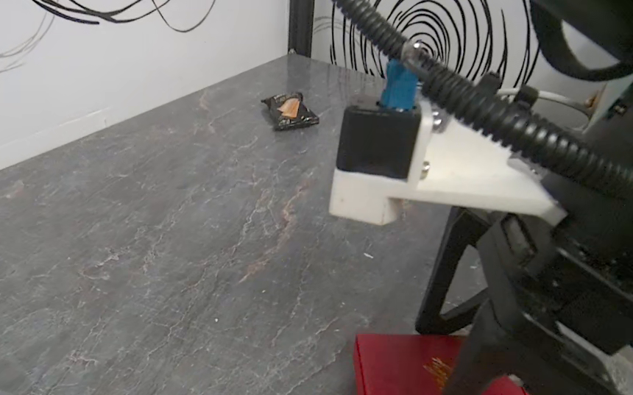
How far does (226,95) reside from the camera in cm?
69.9

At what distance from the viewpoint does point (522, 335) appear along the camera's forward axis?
182mm

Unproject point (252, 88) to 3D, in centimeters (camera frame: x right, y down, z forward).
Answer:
(-9.5, -13.9, 72.7)

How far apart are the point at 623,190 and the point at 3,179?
538mm

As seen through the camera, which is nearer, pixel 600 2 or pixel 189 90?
pixel 600 2

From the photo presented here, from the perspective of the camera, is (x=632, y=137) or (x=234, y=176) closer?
(x=632, y=137)

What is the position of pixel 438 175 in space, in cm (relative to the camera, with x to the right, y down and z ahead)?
(4.9, -0.7, 22.4)

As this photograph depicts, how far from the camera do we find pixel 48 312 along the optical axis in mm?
344

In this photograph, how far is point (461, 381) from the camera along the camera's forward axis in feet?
0.674

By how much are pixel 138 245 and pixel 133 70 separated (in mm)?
323

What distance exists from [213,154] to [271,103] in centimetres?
12.3

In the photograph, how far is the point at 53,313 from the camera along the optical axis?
0.342 meters

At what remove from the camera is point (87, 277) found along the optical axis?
14.92 inches

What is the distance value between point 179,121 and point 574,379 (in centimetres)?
54.1

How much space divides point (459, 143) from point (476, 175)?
19mm

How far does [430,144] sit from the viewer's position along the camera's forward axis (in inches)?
9.34

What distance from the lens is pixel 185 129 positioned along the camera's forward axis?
2.020 ft

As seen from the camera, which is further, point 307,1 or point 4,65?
point 307,1

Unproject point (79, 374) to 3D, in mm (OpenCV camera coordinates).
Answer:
(-160, 111, 299)

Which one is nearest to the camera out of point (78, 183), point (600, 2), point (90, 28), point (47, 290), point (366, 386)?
point (600, 2)

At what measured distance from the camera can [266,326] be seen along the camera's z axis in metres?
0.352

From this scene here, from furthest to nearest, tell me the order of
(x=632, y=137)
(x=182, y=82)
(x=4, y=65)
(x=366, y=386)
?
1. (x=182, y=82)
2. (x=4, y=65)
3. (x=366, y=386)
4. (x=632, y=137)

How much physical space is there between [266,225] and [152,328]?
0.152 metres
